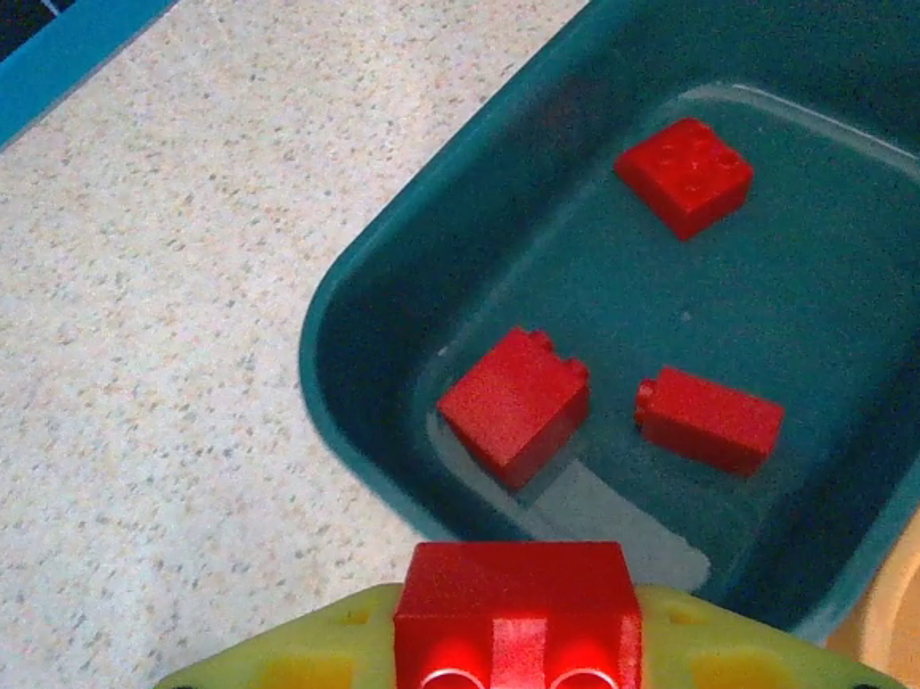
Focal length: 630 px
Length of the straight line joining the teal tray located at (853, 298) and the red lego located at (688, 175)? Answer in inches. 3.0 inches
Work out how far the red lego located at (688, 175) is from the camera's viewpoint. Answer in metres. 0.241 metres
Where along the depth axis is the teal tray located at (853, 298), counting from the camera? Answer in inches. 9.1 inches
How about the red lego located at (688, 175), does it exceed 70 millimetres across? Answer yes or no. No
